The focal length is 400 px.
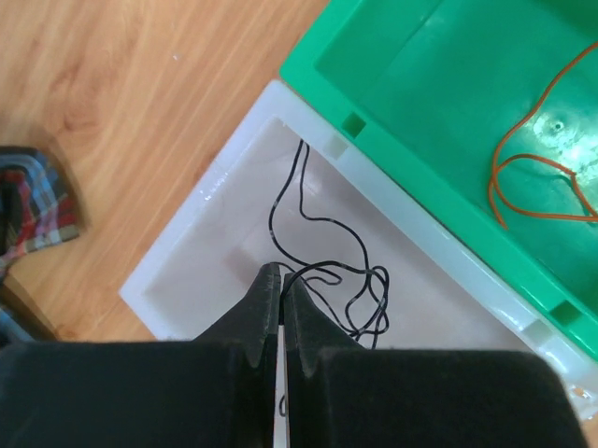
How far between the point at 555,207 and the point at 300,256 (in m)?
0.13

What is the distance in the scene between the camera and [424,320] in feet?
0.70

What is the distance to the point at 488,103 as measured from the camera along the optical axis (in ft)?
0.63

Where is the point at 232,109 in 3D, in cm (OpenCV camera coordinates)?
(-4.0, -6.8, 23.9)

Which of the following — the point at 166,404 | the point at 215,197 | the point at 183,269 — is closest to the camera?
the point at 166,404

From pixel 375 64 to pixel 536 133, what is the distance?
80 mm

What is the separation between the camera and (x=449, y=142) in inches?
7.83

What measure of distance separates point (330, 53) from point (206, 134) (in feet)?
0.41

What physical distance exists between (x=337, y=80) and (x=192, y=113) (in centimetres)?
11.6

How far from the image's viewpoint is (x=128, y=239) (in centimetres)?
27.5

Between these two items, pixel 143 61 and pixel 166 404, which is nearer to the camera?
pixel 166 404

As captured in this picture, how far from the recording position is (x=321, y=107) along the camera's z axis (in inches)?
5.55

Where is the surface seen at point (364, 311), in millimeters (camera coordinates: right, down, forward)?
(36, 48, 224)

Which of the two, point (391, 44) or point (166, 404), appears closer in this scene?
point (166, 404)

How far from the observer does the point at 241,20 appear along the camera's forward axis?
0.23 meters

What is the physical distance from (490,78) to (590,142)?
0.05 meters

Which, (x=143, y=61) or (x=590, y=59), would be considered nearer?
(x=590, y=59)

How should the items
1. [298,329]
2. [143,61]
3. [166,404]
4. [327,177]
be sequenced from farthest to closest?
[143,61] > [327,177] > [298,329] > [166,404]

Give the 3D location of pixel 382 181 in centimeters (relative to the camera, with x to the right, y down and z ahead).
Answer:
(2.8, -1.4, 13.7)

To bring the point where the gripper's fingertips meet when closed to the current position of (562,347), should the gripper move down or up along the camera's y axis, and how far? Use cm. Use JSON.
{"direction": "down", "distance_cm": 1.8}

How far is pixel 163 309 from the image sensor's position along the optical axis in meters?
0.18

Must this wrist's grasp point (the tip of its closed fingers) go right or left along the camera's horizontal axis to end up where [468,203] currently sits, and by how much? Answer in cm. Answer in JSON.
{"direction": "right", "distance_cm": 6.0}

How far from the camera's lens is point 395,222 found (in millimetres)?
138

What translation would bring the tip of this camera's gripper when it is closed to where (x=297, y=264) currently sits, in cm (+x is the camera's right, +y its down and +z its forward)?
(0.5, 0.3, 8.5)

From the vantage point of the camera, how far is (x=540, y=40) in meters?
0.18

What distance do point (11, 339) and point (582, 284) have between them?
36.7 centimetres

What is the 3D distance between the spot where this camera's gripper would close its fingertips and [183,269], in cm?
6.9
